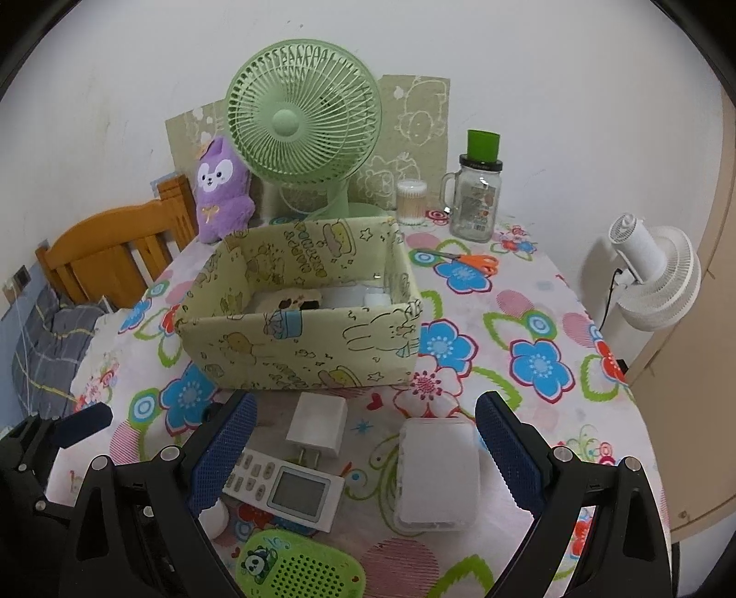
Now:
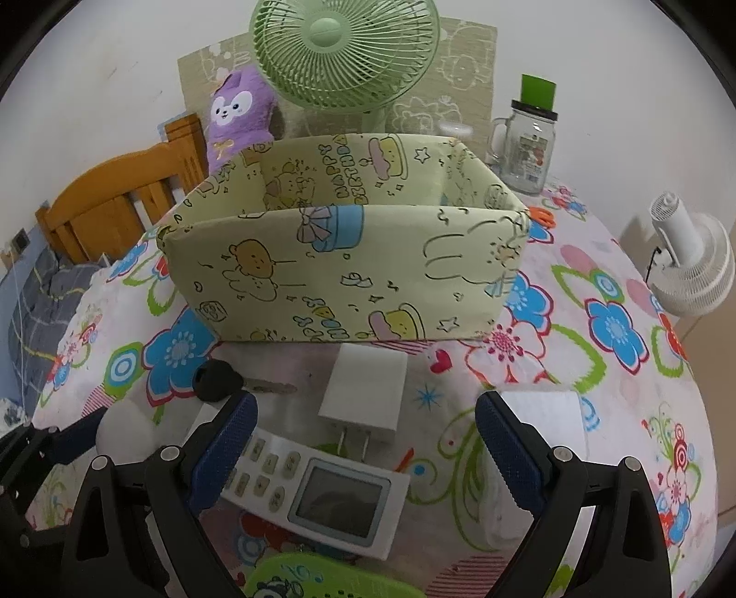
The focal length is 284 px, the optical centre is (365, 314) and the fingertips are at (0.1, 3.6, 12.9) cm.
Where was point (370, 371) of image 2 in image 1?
[319, 411]
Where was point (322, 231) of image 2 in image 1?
[278, 328]
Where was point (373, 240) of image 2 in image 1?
[310, 331]
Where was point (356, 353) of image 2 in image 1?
[310, 400]
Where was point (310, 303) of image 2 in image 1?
[278, 366]
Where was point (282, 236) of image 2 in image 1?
[255, 331]
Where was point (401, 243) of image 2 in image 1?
[328, 332]
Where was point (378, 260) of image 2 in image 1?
[316, 342]
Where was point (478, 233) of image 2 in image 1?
[378, 322]
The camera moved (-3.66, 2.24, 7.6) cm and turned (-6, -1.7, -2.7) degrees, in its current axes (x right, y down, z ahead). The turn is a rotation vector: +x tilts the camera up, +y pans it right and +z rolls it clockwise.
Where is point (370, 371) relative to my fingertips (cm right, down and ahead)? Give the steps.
Match in image 1: (319, 411)
Lens distortion: too large to triangulate
Depth ≈ 15.0 cm
Right of the camera = (x − centre x) × depth ÷ focal length = (370 − 365) × 15.0 ÷ 284 = 0.3 cm
Down from the camera = (y − centre y) × depth ÷ focal length = (371 − 314) × 15.0 ÷ 284 = 3.0 cm
From the fingertips = (right, down, depth) − fingertips = (0.3, 3.0, 15.0) − (0.1, 3.6, 12.9) = (0.2, -0.6, 2.1) cm
Would the fingertips close on that exact spot? no
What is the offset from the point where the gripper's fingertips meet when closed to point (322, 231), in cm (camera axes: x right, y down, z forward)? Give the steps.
Match in image 1: (278, 328)
Lens distortion: small
Without the rotation = (278, 328) rotated by (6, 1.7, 2.7) degrees = (287, 294)
Parallax in y = 294 − 231 = 63 px
Pixels from centre = 294 − 314 = -20 px
Depth = (focal length × move down − pixels from centre × move ahead) ÷ parallax = (284 × 2.24 − (-20) × 7.6) ÷ 63 = (636.16 − (-152)) ÷ 63 = 788.16 ÷ 63 = 12.5 cm
Right of the camera ≈ -2.0 cm
Down from the camera ≈ -3.8 cm
From the fingertips = (right, down, depth) − fingertips = (-2.0, -3.8, 12.5) − (0.1, 3.6, 12.9) = (-2.1, -7.4, -0.4) cm
Would the fingertips close on that exact spot? no
